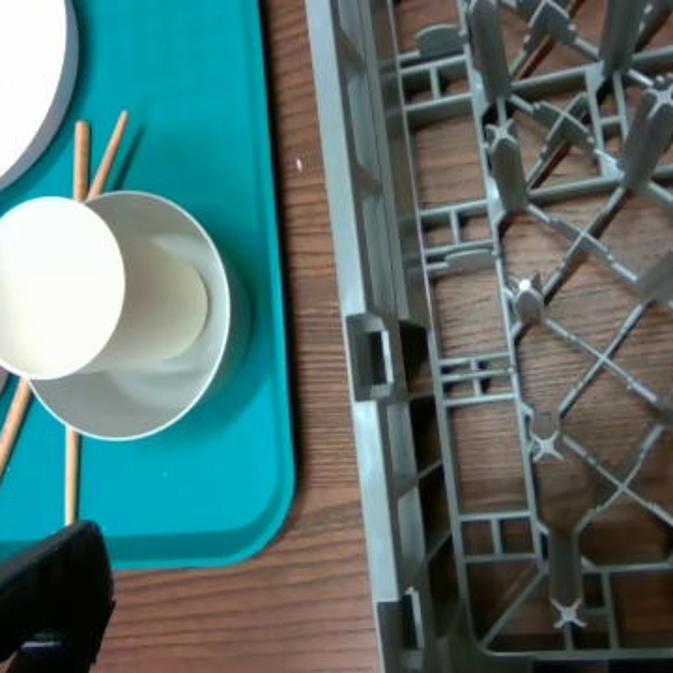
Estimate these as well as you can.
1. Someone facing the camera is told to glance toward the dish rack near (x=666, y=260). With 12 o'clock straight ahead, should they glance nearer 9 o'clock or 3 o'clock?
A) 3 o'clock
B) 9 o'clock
B) 9 o'clock
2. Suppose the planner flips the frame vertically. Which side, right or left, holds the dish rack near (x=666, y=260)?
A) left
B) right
B) right
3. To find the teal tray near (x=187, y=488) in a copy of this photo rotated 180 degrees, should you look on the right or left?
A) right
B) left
A) right
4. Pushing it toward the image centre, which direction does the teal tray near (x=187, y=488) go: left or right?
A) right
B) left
A) right
